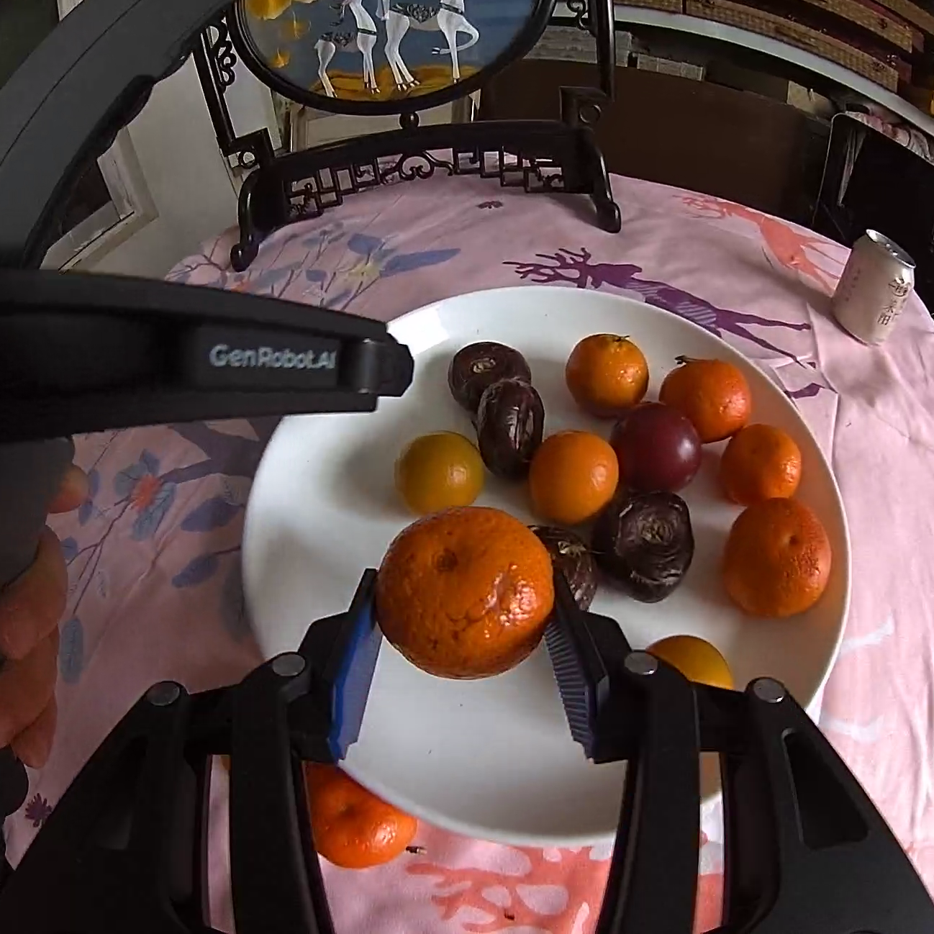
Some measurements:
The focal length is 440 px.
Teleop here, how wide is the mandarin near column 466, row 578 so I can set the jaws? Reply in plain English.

About 0.043 m across.

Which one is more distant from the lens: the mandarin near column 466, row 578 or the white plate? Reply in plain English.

The white plate is further away.

